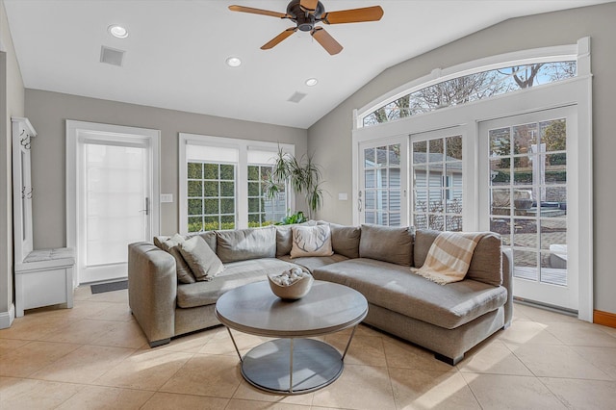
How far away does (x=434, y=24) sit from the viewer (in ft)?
11.3

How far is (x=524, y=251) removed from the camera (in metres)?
3.38

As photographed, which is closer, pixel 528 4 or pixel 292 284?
pixel 292 284

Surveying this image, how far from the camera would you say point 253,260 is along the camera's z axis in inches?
140

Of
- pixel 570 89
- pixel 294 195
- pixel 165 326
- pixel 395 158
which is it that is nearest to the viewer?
pixel 165 326

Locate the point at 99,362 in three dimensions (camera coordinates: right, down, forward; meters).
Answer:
(-1.48, 1.12, 2.27)

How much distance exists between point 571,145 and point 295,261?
117 inches

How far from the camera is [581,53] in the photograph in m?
2.89

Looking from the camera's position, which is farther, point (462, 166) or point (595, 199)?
point (462, 166)

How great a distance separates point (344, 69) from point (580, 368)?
3.89 metres

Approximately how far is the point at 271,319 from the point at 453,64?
3.62 metres

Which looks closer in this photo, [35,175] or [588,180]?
[588,180]

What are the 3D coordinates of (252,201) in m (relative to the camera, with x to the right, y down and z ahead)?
(-0.94, -0.06, 5.43)

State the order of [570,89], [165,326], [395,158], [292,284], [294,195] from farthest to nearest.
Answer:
[294,195] > [395,158] > [570,89] > [165,326] > [292,284]

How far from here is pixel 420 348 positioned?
244 cm

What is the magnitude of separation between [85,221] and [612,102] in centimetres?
580

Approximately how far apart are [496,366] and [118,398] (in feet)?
7.91

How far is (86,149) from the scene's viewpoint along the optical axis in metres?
4.14

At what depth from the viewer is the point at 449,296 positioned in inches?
91.9

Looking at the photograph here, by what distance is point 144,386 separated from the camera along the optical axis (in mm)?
1978

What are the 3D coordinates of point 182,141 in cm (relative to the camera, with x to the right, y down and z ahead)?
(-185, -93, 470)

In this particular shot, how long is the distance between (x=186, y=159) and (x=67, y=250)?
1873 mm

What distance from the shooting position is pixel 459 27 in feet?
11.5
